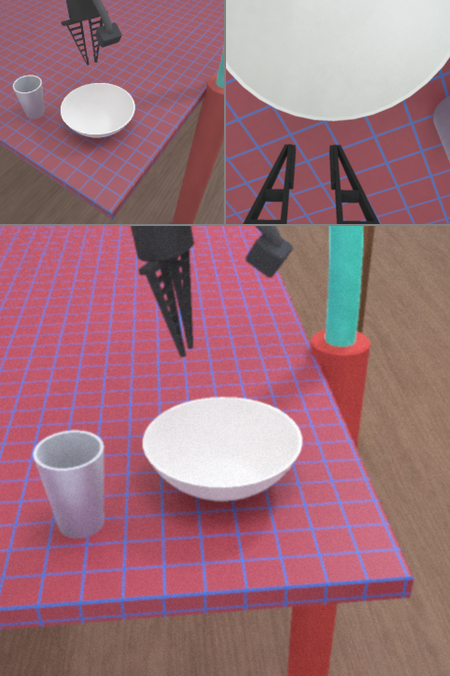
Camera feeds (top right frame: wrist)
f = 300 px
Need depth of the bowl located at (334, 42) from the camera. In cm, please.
approximately 25 centimeters
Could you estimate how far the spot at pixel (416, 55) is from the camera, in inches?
approximately 9 inches
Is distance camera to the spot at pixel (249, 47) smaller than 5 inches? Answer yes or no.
no
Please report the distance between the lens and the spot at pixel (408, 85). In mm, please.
approximately 229 millimeters
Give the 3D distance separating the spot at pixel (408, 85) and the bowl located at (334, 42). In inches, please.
approximately 3 inches
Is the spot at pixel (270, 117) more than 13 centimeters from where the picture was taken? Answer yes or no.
yes
